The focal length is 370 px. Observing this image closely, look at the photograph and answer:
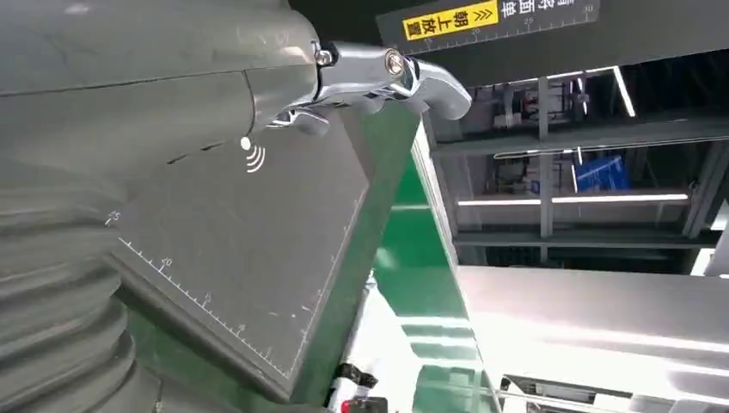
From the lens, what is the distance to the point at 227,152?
306mm

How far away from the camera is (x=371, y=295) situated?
22.96 inches

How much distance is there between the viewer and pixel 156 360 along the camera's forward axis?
27.0cm
